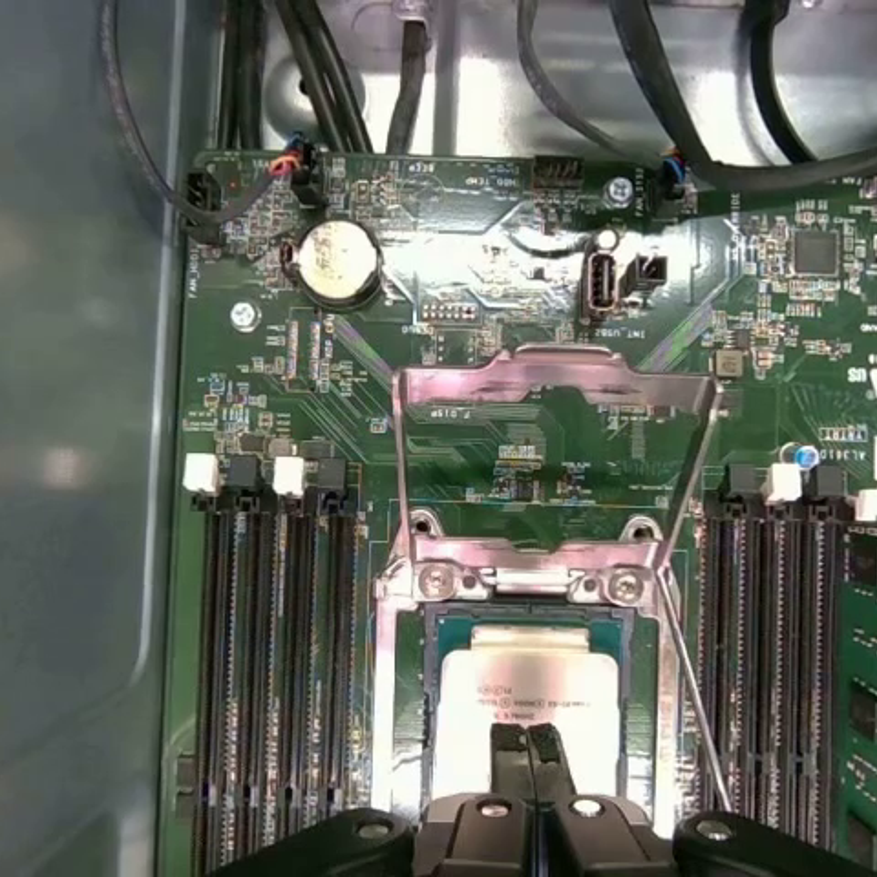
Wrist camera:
Question: To slide the green memory module at [876, 695] horizontally in the image until it touches the coin battery at [338, 262], which way does the green memory module at [876, 695] move, left or right?
Answer: left

Question: Putting the coin battery at [338, 262] and the green memory module at [876, 695] in a lunchbox without changing their sideways order in the image, on which side does the coin battery at [338, 262] end up: left or right?
Answer: left

